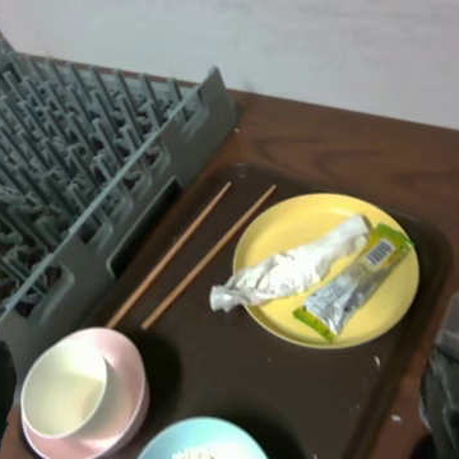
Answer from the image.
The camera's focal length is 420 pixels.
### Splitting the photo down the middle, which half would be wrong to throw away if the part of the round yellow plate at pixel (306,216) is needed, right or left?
right

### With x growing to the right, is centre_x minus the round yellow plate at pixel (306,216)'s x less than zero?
yes

